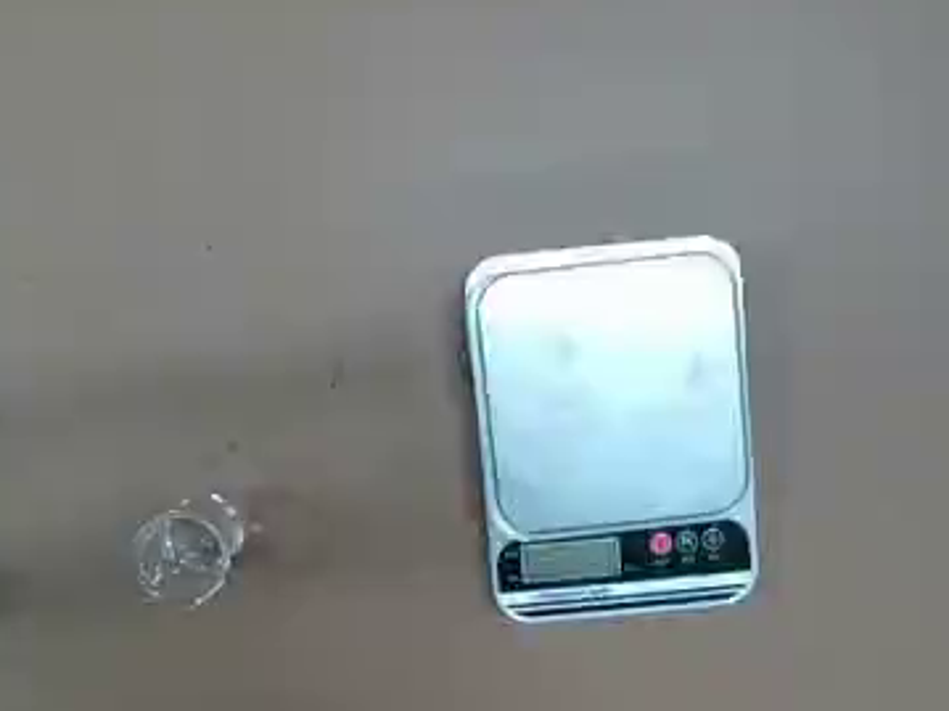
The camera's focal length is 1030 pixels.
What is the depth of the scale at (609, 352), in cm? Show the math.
True size: about 20.1 cm
Edges: (598, 245), (632, 611)
Size in the image = sqrt((632 - 598)^2 + (611 - 245)^2) = 368 px
Distance = focal length * true size / size in the image = 1030 * 20.1 / 368 = 56.3 cm
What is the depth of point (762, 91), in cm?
54.4
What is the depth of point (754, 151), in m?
0.549
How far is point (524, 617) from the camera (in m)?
0.567
